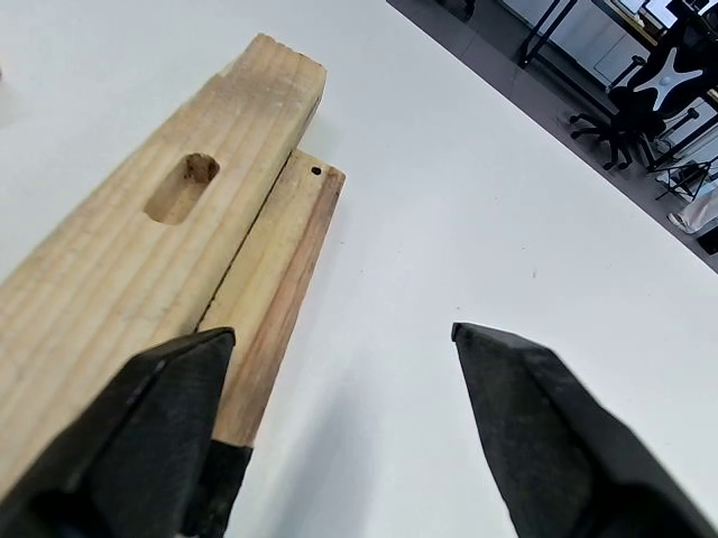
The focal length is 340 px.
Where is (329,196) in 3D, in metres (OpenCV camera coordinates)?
(-0.011, -0.045, 0.150)

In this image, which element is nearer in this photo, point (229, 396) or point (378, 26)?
point (229, 396)

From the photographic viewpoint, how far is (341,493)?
0.383ft

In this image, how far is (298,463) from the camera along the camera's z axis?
0.384 feet

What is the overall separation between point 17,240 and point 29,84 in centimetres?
8.1

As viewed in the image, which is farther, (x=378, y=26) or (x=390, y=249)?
(x=378, y=26)

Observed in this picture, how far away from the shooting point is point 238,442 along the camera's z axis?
0.314 feet

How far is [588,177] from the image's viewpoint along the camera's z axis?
11.64 inches

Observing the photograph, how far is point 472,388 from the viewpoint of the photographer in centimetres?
9.1

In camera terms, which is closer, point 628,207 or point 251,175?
point 251,175

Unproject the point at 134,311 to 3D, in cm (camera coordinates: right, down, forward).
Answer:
(-6.2, 0.3, 9.6)

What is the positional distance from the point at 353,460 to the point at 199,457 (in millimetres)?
60

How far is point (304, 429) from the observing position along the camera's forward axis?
12.3 cm

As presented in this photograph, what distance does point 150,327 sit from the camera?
96 mm

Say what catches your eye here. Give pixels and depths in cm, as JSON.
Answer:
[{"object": "thin crossbar", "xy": [275, 281], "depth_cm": 12.2}]

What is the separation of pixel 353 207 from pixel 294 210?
4.9 centimetres

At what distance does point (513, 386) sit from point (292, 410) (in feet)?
0.264

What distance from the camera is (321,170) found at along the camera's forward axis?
0.156 metres
